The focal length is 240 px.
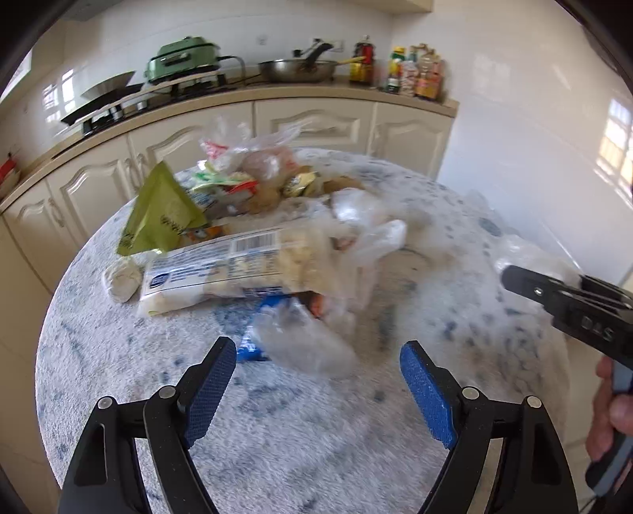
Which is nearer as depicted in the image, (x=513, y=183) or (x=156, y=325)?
(x=156, y=325)

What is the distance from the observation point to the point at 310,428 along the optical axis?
0.122 m

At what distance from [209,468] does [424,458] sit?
126mm

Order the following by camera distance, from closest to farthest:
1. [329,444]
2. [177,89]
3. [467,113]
[329,444], [177,89], [467,113]

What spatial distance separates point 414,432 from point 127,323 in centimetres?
22.4

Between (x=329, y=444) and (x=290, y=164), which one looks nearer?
(x=329, y=444)

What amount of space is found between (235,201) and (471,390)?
213 millimetres

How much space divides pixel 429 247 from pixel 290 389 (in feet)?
0.614

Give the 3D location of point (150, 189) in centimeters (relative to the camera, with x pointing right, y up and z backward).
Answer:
(-12.0, 6.2, -13.9)

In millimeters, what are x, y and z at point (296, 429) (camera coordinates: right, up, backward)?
(-12, -87, -121)

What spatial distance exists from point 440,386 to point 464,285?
15.9cm

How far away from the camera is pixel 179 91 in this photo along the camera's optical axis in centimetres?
63.5

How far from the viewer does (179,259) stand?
15.6 cm

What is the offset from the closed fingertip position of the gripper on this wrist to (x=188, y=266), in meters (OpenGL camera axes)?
(-0.086, 0.042, -0.019)

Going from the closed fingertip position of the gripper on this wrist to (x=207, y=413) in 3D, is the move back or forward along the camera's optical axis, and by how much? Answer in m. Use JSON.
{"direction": "back", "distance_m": 0.058}

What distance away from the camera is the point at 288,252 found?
14.4 centimetres

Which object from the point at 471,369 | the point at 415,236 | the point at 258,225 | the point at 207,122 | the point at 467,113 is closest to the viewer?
the point at 471,369

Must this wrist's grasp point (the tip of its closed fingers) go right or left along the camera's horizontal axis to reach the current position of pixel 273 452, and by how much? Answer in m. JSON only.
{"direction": "left", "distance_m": 0.024}

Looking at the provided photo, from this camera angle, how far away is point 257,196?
204 mm

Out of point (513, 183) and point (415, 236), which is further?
point (513, 183)

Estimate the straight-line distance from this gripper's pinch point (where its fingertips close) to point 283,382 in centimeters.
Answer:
3.7

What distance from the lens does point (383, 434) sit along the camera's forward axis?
12.0 centimetres

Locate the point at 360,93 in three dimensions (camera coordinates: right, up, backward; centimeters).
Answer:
(13.7, 59.6, -63.2)

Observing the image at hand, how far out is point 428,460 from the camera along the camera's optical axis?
0.107m

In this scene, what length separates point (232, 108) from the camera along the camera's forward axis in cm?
55.9

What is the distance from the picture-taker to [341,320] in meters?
0.155

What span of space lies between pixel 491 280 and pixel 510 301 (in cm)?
3.0
